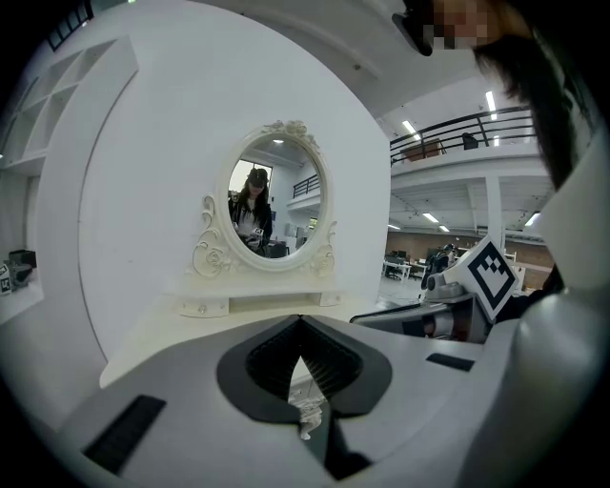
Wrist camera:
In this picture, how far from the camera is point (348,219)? 80.0 centimeters.
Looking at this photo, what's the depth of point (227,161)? 46.2 centimeters.
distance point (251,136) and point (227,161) 14.8 centimeters.
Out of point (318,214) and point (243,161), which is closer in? Point (243,161).
